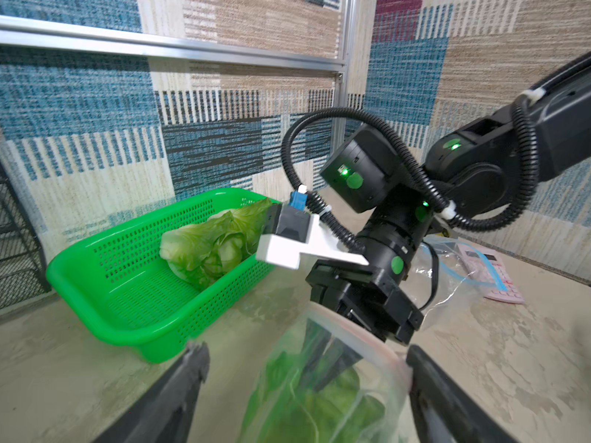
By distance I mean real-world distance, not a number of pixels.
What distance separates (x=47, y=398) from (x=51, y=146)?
33.0cm

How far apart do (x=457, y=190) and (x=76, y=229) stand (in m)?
0.58

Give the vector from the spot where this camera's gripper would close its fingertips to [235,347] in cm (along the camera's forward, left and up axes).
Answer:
(27.5, 9.1, -12.4)

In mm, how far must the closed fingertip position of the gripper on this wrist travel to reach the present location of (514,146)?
220

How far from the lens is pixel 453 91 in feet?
1.92

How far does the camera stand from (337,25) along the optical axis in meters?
0.70

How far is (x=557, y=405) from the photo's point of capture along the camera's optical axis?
310 mm

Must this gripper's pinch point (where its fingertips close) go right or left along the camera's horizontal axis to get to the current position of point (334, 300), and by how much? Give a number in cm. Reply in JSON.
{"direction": "right", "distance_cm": 3.0}

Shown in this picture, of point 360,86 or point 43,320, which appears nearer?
point 43,320

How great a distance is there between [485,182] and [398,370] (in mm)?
178

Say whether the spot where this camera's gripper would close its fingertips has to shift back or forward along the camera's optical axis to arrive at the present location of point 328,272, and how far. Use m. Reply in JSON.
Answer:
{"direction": "forward", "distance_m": 0.143}

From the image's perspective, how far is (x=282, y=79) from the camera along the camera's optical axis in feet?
2.14

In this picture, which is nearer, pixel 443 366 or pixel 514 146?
pixel 514 146

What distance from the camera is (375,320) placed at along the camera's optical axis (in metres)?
0.21

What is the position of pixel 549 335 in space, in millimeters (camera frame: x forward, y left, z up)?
(393, -417, -175)

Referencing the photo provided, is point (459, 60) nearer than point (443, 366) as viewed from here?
No

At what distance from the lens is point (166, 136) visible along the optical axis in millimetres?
510

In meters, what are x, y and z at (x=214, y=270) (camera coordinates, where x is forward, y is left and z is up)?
(0.412, 0.131, -0.074)

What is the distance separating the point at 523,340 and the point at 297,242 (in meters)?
0.44

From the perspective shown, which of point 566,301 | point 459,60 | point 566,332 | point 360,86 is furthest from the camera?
point 360,86

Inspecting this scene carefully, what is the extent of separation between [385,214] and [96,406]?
39.0 cm

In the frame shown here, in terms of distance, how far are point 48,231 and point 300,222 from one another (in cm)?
47.3

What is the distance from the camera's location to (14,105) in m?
0.36

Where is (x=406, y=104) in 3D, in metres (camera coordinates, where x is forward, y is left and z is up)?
(0.674, -0.310, 0.307)

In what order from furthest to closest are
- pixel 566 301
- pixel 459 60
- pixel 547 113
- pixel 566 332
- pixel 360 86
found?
pixel 360 86 > pixel 459 60 > pixel 566 301 > pixel 566 332 > pixel 547 113

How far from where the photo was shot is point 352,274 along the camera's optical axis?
217 millimetres

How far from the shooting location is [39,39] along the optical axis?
1.103 ft
